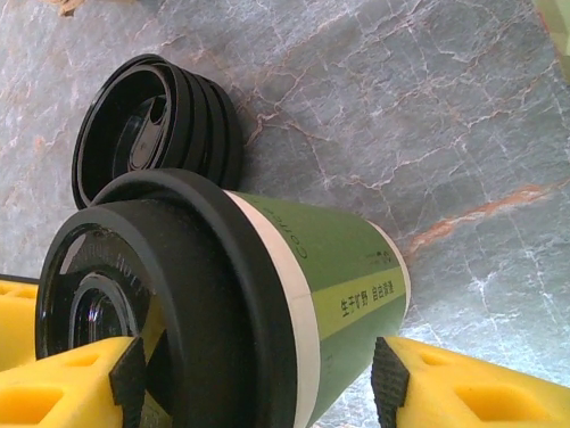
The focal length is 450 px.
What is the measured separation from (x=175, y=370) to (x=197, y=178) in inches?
1.90

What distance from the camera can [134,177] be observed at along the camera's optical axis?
0.384 feet

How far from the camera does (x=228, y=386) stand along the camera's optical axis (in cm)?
9.0

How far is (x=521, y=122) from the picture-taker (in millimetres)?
164

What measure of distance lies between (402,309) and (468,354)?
30mm

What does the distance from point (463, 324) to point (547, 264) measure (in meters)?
0.039

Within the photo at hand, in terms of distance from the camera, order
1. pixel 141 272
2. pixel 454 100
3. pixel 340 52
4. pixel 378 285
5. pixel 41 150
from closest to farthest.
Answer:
1. pixel 141 272
2. pixel 378 285
3. pixel 454 100
4. pixel 340 52
5. pixel 41 150

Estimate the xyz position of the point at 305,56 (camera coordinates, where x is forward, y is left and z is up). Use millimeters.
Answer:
(218, -10, 78)

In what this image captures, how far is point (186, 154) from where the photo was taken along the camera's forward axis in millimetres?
199

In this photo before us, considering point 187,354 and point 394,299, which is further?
point 394,299

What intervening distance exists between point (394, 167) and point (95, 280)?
130 mm

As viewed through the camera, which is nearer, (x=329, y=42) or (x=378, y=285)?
(x=378, y=285)

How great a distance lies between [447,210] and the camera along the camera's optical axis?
18.1 cm

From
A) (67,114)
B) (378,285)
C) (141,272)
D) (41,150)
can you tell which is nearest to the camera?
(141,272)

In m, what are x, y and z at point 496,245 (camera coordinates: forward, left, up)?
(0.171, -0.079, -0.012)

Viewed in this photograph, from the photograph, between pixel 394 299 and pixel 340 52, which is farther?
pixel 340 52

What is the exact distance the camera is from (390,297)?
165 mm

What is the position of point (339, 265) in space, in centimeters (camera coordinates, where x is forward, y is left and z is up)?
(13.2, -1.6, -1.5)

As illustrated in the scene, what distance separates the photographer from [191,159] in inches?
7.89

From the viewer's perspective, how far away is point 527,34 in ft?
0.529

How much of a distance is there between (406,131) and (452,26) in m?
0.044

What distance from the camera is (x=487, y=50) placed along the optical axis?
16.9cm

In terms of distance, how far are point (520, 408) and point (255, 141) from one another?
0.189 metres
